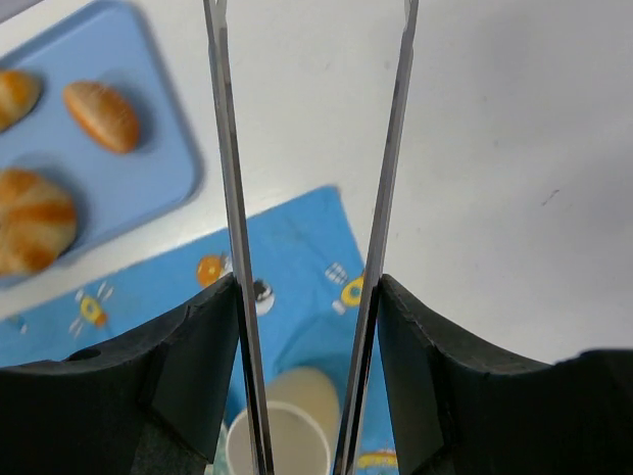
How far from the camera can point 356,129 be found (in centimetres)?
36.4

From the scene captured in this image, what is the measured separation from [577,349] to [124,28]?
52.4cm

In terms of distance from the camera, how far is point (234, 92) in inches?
15.14

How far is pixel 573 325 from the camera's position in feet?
1.121

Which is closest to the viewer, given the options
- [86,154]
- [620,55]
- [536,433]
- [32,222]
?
[536,433]

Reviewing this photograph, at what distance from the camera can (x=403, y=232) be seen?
0.363 m

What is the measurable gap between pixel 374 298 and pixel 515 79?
11.40 inches

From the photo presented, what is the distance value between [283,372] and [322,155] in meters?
0.211

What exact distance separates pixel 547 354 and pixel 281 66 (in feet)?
1.163

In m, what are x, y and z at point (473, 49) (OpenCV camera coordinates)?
(0.135, -0.162, 0.340)

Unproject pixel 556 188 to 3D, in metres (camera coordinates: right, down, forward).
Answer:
(0.205, -0.042, 0.335)

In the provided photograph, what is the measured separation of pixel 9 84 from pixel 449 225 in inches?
17.74

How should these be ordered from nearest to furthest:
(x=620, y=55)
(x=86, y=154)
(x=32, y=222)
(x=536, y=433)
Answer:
(x=536, y=433) < (x=620, y=55) < (x=32, y=222) < (x=86, y=154)

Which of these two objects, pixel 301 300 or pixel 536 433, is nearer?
pixel 536 433

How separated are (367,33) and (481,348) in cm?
34.5

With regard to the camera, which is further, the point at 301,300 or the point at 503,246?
the point at 301,300

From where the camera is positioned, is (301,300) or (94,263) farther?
(94,263)

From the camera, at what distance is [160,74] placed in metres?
0.392

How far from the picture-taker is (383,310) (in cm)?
12.9

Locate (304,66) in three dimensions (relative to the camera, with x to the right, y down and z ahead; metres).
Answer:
(-0.011, -0.158, 0.369)

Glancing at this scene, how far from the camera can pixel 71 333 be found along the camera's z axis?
0.437m

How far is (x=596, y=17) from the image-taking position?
12.59 inches

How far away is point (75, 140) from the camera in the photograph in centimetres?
42.0
